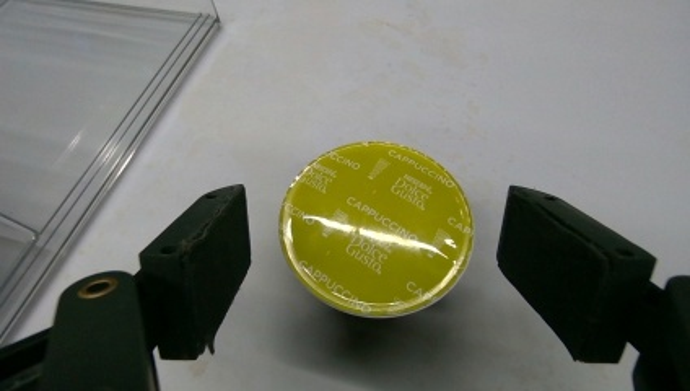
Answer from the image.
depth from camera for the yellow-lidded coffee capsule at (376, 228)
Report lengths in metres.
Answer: 0.097 metres
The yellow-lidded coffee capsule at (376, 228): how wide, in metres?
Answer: 0.053 metres
